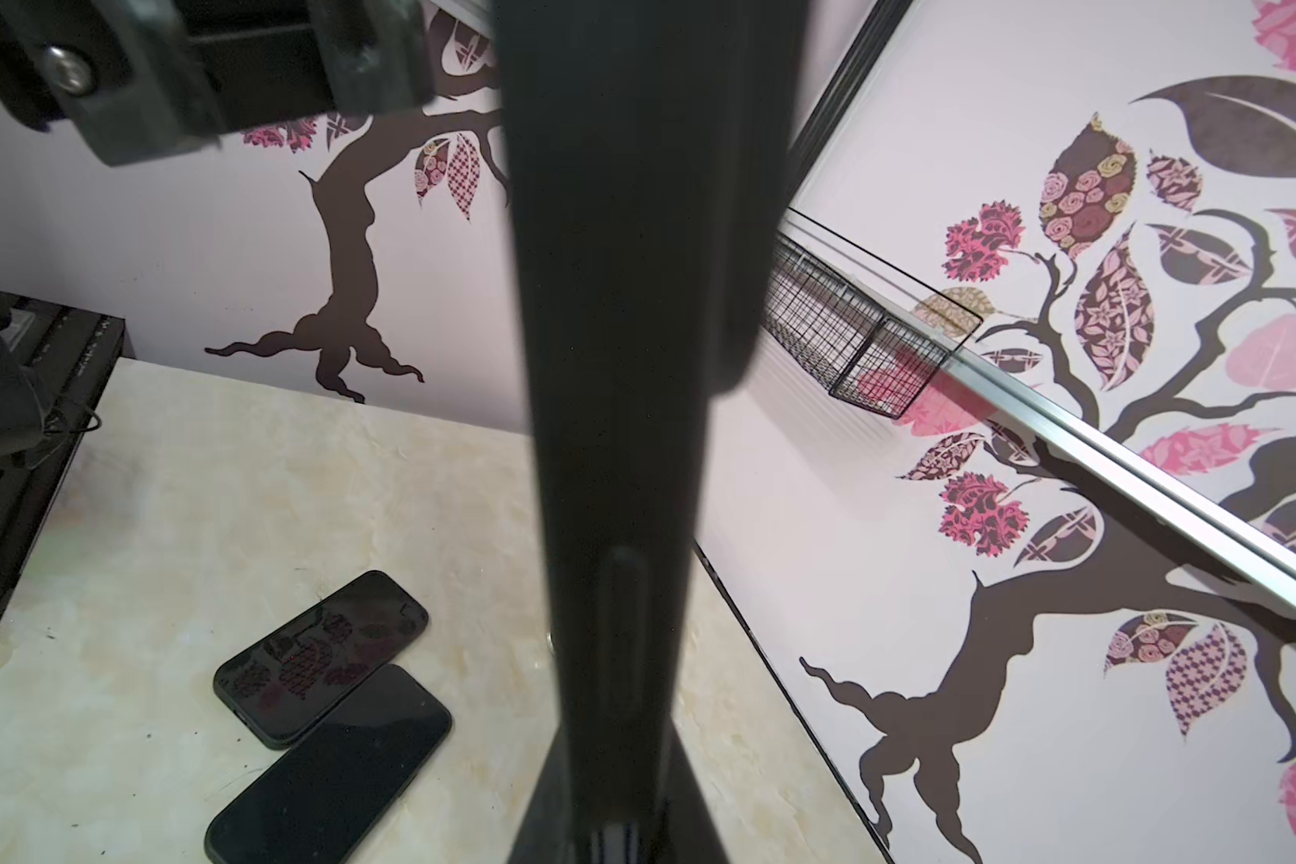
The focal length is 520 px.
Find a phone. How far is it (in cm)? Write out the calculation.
Location: (281, 838)
Edges: (292, 749), (371, 828)
Apparent size = sqrt((371 - 292)^2 + (828 - 749)^2) = 112 px
True size: about 7.1 cm
Depth = focal length * true size / apparent size = 520 * 7.1 / 112 = 33.0 cm
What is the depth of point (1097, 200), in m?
0.52
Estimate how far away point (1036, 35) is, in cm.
57.3
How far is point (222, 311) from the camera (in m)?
0.62
